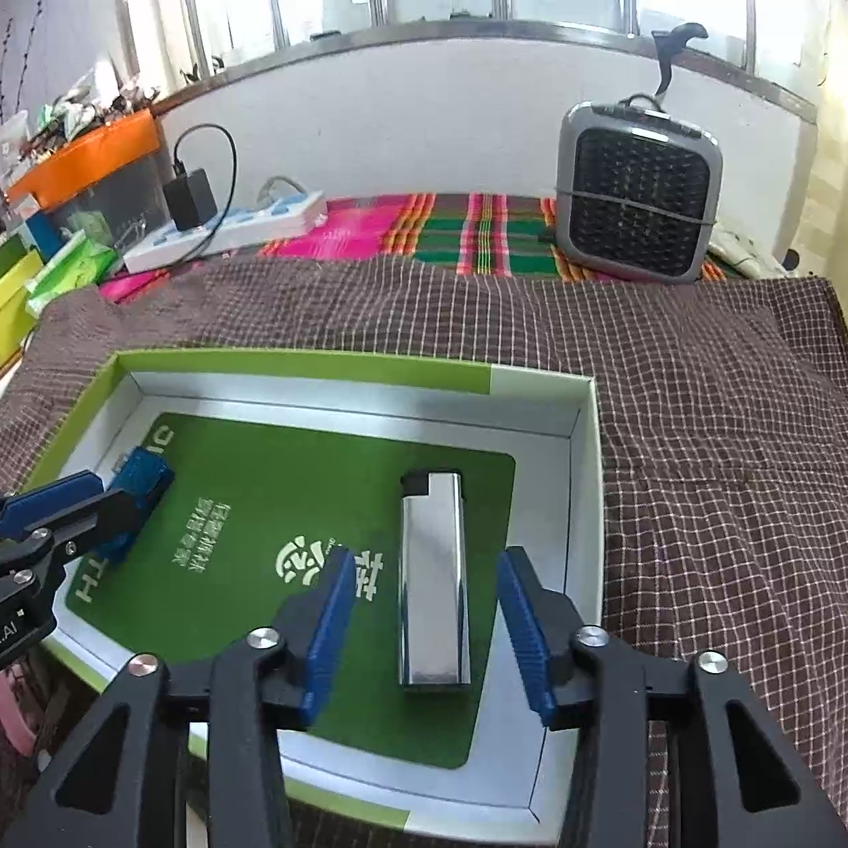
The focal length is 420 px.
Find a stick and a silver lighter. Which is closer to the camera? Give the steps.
Stick: at (136, 480), depth ≈ 15.3 cm
Silver lighter: at (432, 574), depth ≈ 12.7 cm
Depths: 12.7 < 15.3
Closer to the camera: silver lighter
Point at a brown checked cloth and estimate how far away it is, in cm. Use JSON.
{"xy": [731, 438], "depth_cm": 16.2}
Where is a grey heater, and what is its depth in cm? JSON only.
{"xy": [637, 194], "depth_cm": 21.0}
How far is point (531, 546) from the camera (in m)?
0.141
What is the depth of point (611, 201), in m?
0.221
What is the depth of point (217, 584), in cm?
13.9
